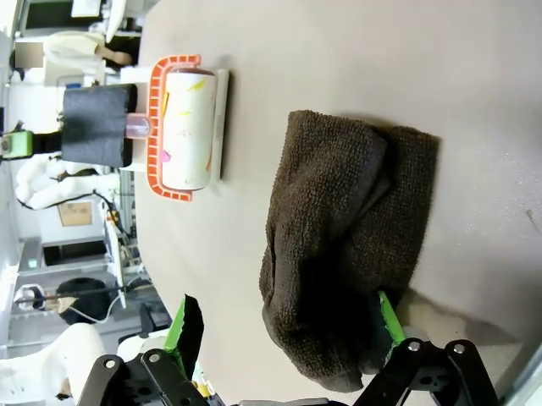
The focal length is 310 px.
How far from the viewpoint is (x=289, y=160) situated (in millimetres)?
133

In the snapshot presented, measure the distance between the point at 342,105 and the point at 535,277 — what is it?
12.8 centimetres

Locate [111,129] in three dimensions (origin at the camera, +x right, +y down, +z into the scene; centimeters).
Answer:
(-15.4, -7.6, 25.8)

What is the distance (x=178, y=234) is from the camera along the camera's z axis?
16.76 inches

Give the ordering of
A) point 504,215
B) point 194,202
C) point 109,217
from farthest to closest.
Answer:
point 109,217, point 194,202, point 504,215

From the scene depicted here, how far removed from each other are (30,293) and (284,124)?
7.581ft

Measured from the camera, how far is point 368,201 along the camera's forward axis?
0.430 ft

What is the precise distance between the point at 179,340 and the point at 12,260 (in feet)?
18.868

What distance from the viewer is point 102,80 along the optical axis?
1470mm

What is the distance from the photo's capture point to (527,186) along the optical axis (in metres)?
0.087

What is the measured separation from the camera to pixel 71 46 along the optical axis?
4.313ft

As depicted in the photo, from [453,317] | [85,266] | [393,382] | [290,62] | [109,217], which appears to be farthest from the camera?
[85,266]

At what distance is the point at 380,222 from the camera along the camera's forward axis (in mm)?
134

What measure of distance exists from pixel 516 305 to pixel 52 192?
6.945 feet

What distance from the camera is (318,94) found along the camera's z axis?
0.573ft

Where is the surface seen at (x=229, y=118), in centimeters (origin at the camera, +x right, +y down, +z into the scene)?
(-4.1, -8.2, 26.9)

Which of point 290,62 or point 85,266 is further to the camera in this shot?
point 85,266

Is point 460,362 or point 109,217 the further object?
point 109,217

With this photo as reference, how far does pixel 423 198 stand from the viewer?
125 mm

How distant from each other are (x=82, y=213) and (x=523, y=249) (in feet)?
9.901

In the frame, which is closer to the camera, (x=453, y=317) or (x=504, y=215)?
(x=504, y=215)

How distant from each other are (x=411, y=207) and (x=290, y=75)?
0.400 feet

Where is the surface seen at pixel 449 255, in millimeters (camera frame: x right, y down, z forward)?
(76, 20, 119)
